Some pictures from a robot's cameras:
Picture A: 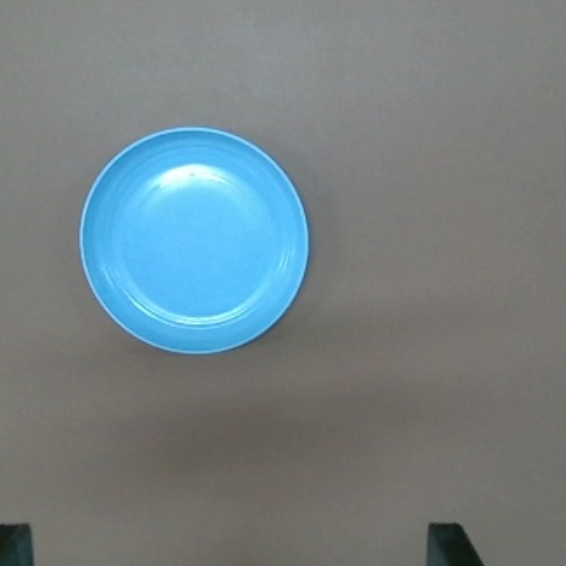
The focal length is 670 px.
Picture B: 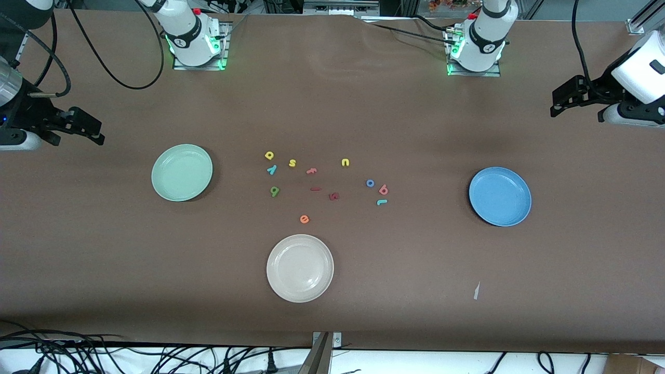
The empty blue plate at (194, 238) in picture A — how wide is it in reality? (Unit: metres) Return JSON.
{"estimate_m": 0.198}
